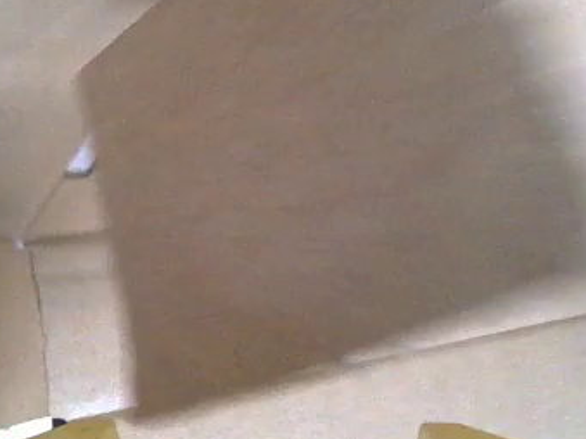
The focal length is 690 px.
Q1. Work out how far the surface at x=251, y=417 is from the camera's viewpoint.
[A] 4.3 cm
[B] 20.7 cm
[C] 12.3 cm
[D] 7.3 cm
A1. [B]

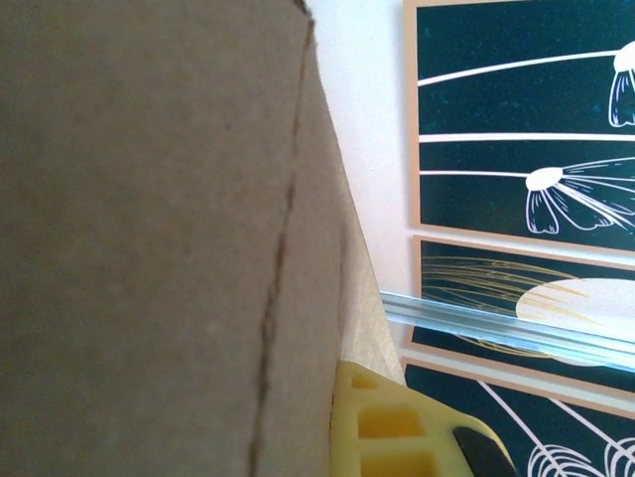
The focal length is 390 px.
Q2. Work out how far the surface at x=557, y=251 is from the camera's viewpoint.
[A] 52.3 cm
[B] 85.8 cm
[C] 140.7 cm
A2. [A]

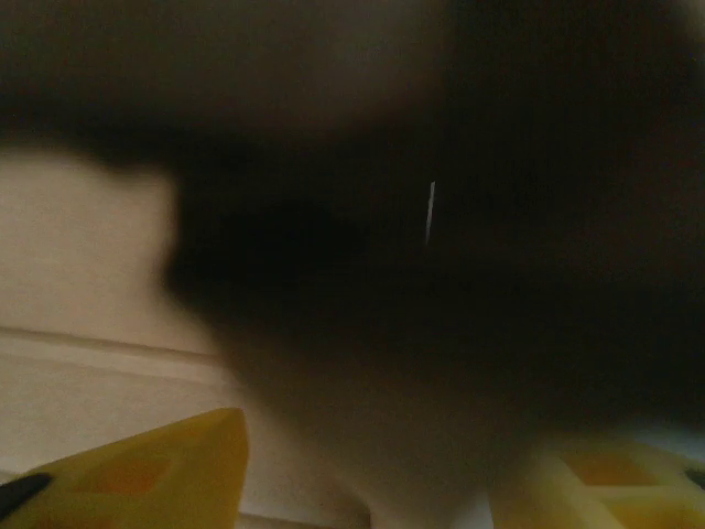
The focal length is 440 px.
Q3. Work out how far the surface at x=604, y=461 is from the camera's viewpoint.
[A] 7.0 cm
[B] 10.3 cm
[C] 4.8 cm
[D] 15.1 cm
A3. [A]

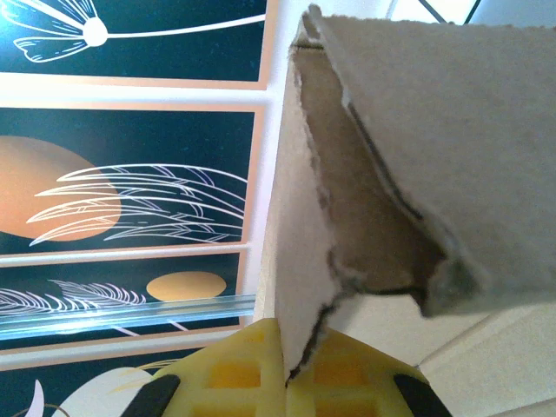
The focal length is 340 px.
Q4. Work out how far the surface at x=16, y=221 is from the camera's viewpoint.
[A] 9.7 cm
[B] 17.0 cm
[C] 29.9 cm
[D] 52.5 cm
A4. [D]

